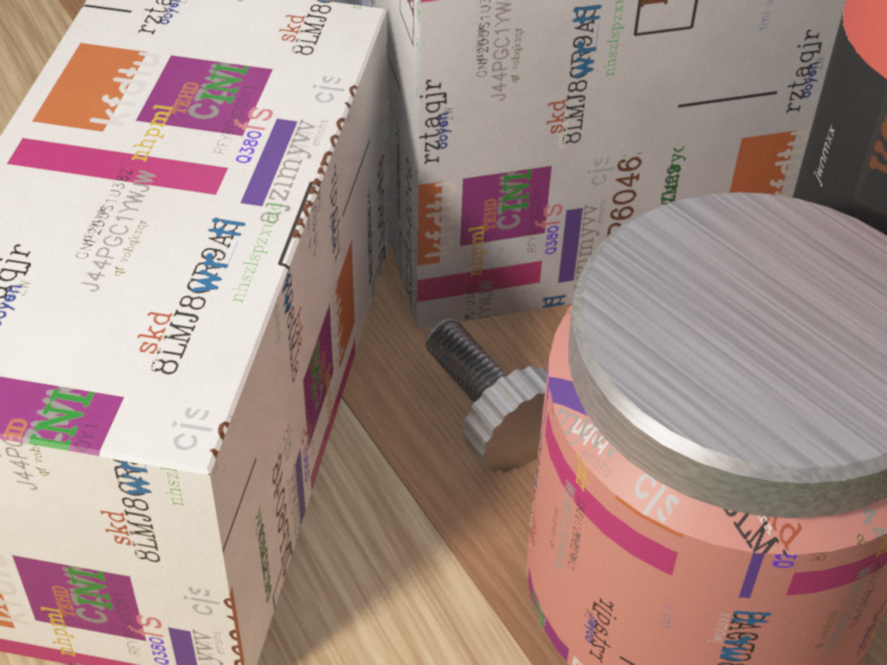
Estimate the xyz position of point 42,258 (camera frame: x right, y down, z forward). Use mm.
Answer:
(-86, -16, 304)

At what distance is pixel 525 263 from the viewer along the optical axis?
1.319 feet

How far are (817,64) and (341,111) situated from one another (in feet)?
0.420

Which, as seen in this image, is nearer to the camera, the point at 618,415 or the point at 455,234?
the point at 618,415

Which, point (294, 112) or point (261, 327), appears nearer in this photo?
point (261, 327)

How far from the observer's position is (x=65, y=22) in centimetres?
51.2

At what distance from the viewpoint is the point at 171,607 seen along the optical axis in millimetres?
306

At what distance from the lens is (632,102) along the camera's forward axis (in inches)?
14.47

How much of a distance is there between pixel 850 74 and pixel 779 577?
118mm

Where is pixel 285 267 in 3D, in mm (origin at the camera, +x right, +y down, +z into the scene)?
(-34, -14, 304)

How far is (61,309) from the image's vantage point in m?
0.294

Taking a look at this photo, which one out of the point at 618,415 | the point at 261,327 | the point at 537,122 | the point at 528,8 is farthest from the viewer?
the point at 537,122

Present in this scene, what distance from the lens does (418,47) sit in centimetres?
34.0

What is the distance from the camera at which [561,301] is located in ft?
1.370

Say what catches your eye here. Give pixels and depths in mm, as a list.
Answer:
- jar (717, 442): 262 mm

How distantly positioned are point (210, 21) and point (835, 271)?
0.563ft

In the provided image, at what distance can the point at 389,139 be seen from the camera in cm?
40.5

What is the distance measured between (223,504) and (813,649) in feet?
0.418
